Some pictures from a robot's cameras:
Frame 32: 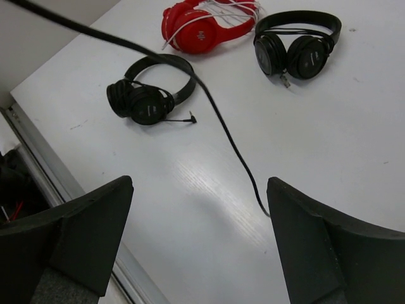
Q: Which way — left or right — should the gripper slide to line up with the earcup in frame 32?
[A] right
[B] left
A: [A] right
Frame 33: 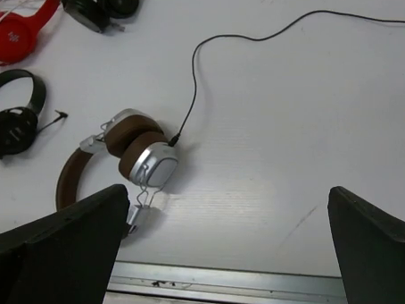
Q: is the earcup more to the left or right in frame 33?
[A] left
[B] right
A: [A] left
